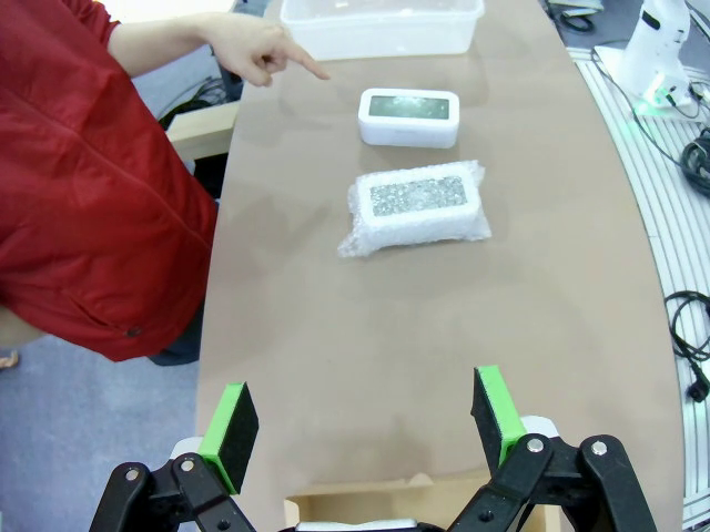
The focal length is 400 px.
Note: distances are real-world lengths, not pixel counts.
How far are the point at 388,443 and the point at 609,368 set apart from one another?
0.274m

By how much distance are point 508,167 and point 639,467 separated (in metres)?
0.428

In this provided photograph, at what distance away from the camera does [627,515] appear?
61 millimetres

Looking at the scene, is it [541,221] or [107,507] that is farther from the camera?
[541,221]

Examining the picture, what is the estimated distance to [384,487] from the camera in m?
0.346

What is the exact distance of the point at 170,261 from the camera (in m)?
0.540

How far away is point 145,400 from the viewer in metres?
1.407

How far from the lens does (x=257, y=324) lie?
473mm

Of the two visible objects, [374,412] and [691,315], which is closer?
[374,412]

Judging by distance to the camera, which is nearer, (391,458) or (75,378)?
(391,458)

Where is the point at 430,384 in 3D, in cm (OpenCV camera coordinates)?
(7.9, 12.2, 42.6)

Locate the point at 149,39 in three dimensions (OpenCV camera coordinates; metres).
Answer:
(-0.280, -0.312, 0.422)

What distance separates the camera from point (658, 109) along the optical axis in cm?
68.6

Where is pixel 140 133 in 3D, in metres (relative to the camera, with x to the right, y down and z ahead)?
(-0.302, -0.193, 0.478)

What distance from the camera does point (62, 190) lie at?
0.361 meters

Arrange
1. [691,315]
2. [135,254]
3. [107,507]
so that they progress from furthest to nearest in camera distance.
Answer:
1. [691,315]
2. [135,254]
3. [107,507]

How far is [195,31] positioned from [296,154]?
0.229m

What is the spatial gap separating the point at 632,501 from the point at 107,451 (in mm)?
1826

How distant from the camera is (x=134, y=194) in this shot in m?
0.450

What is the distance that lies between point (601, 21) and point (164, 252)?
2.889 meters

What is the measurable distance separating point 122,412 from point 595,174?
1.745 meters

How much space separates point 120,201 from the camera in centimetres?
43.2

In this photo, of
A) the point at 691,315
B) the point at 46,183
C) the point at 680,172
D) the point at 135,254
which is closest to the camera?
the point at 46,183
